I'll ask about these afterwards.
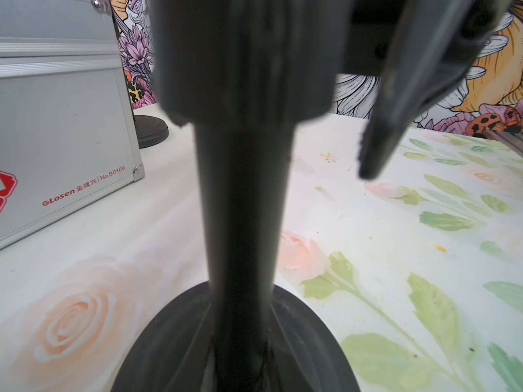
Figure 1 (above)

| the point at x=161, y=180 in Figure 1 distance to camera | 25.0 centimetres |
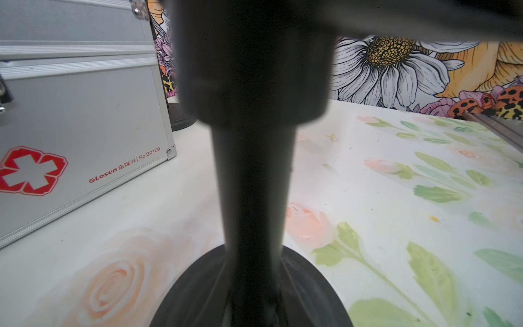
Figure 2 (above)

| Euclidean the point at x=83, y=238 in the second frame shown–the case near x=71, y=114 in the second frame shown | 9.7 centimetres |
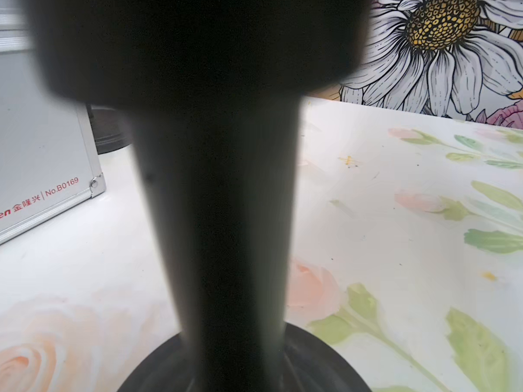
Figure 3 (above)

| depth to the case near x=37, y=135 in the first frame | 14.7 centimetres |
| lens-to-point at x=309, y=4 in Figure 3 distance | 3.4 centimetres |
